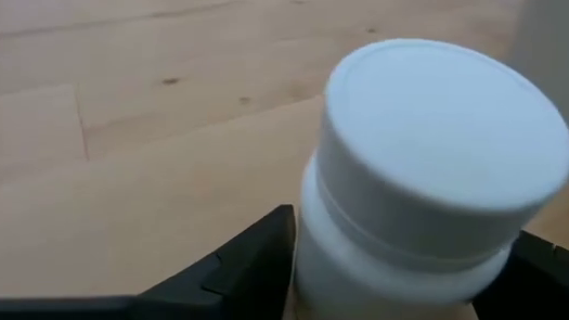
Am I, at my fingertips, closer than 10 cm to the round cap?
yes
